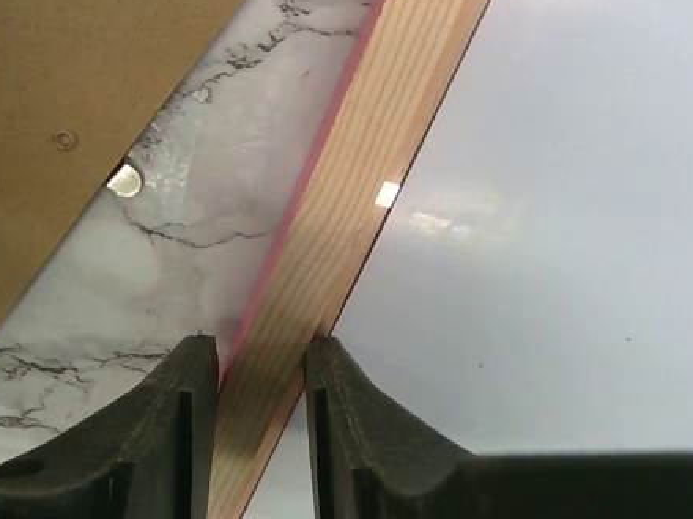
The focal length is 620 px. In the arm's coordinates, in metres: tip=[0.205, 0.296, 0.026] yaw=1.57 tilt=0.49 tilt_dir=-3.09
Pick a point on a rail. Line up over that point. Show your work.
Rail: at (263, 346)
Going straight down, the gripper lands at: (262, 352)
Gap right in the picture: about 0.001 m
Gap up in the picture: about 0.004 m
Picture right, in the arm's axes = (cos(yaw), sin(yaw)) = (cos(1.57), sin(1.57)) = (0.001, 1.000)
Picture up, in the arm's axes = (-sin(yaw), cos(yaw)) = (-1.000, 0.001)
Move = gap right * picture right + gap up * picture up = 0.001 * (0.001, 1.000) + 0.004 * (-1.000, 0.001) = (-0.004, 0.001) m
Target = tip + move = (0.205, 0.296) + (-0.004, 0.001) = (0.201, 0.297) m
Length of the move = sqrt((-0.004)^2 + 0.001^2) = 0.004 m
Already lined up (within 0.02 m)? 0.004 < 0.02, so yes
